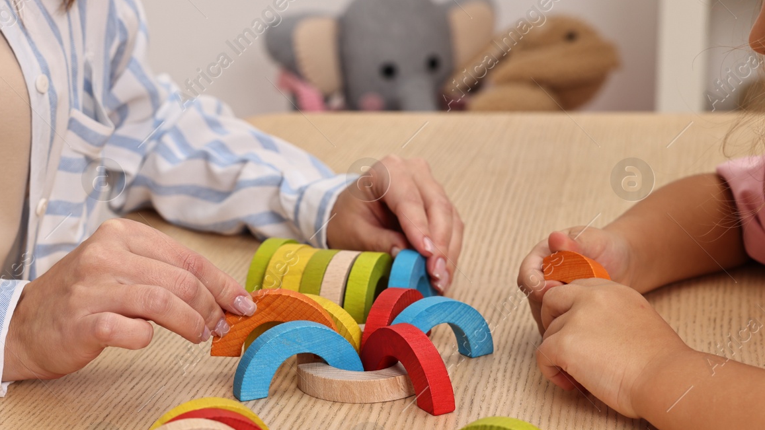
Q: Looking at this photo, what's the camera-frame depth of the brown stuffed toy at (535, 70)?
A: approx. 178.8cm
